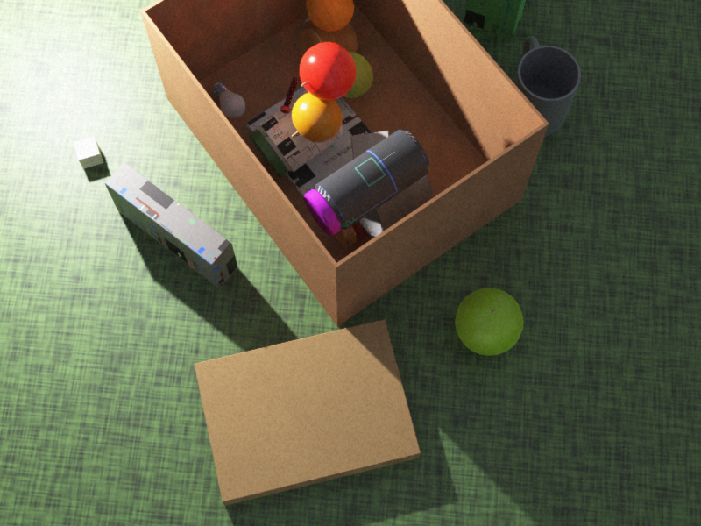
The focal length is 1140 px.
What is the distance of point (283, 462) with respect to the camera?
136.2 centimetres

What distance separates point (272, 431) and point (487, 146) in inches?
18.29

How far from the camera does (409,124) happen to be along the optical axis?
1546mm

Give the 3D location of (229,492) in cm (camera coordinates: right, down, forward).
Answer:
(-14.4, 27.1, 135.0)

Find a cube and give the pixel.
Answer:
(88, 152)

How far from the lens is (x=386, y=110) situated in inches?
61.17

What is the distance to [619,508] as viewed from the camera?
137.4cm

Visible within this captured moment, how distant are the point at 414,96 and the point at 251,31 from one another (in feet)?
0.782

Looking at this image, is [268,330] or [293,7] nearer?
[268,330]

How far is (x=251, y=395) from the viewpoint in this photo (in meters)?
1.390

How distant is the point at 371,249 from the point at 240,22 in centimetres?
42.1

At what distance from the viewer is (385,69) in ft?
5.169

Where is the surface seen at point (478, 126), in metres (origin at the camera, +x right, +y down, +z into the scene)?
(0.167, -0.177, 1.481)

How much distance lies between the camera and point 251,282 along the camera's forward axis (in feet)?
4.827

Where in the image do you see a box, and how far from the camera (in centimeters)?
(306, 412), 138.3 centimeters

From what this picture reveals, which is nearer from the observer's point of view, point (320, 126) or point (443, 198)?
point (443, 198)

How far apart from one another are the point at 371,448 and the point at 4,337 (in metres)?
0.486

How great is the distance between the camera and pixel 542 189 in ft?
4.979

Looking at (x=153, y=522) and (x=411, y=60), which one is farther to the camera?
(x=411, y=60)
